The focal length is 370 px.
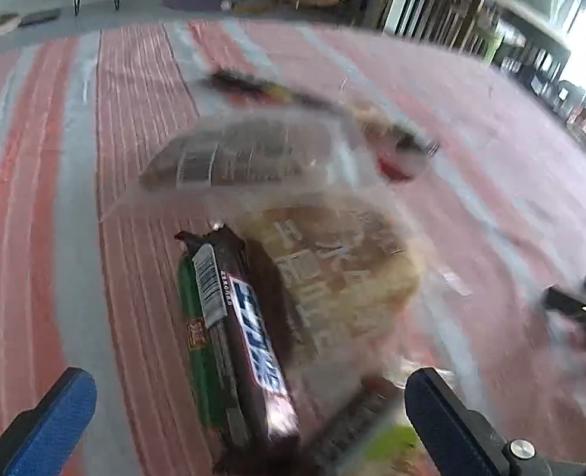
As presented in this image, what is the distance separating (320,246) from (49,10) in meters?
2.806

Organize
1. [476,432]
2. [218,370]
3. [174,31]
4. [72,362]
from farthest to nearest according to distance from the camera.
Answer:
[174,31] > [72,362] > [218,370] > [476,432]

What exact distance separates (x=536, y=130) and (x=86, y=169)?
0.665m

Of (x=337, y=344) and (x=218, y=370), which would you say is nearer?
(x=218, y=370)

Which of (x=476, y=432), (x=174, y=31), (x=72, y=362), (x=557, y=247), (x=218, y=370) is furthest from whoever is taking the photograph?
(x=174, y=31)

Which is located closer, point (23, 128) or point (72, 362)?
point (72, 362)

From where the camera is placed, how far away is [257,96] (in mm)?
333

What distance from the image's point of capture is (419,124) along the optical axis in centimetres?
37.8

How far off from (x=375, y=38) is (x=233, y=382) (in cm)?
62.6

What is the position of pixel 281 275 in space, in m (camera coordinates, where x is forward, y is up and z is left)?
(0.158, -0.016, 0.005)

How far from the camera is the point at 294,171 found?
196 millimetres

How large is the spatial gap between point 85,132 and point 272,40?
0.299m

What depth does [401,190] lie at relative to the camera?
29.0cm

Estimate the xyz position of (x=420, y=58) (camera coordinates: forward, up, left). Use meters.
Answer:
(0.565, 0.317, -0.231)

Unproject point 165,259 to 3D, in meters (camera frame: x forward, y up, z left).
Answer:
(0.198, -0.012, 0.072)

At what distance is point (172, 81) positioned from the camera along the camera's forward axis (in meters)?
0.325

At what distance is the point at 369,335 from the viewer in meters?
0.155

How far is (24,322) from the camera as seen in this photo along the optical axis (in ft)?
0.495

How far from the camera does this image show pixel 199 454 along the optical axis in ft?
0.451

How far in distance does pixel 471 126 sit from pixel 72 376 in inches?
19.19

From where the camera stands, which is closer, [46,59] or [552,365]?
[552,365]

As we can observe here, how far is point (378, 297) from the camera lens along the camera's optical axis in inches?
6.26

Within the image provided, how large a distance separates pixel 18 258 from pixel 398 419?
21.9 centimetres
